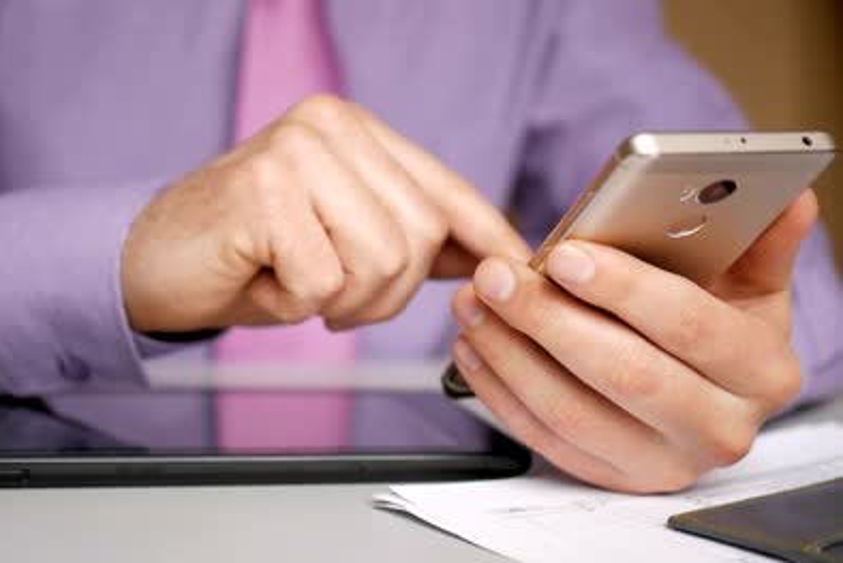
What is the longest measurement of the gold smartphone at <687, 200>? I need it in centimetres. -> ~13.9 centimetres.
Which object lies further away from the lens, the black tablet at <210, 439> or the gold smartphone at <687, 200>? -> The black tablet.
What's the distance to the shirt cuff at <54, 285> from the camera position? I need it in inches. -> ~28.7 inches.
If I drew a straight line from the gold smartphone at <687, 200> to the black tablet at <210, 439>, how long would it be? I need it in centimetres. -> ~19.9 centimetres.
